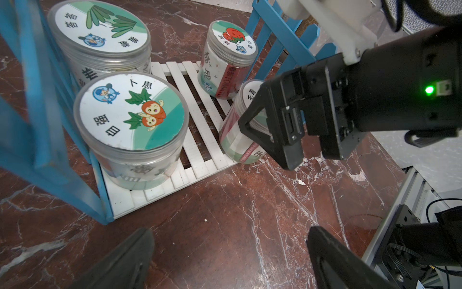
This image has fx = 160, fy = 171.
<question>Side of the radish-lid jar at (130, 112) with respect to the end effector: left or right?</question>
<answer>Left.</answer>
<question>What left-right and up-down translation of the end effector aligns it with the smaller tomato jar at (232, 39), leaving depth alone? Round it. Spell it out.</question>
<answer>Right: zero inches, up: four inches.</answer>
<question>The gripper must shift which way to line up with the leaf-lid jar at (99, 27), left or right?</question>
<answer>Left.</answer>
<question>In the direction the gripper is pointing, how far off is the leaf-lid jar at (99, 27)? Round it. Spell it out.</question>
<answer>Five inches.</answer>
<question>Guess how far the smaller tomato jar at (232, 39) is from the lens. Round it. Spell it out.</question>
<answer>Ten inches.</answer>
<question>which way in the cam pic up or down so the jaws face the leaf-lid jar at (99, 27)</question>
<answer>Up.</answer>
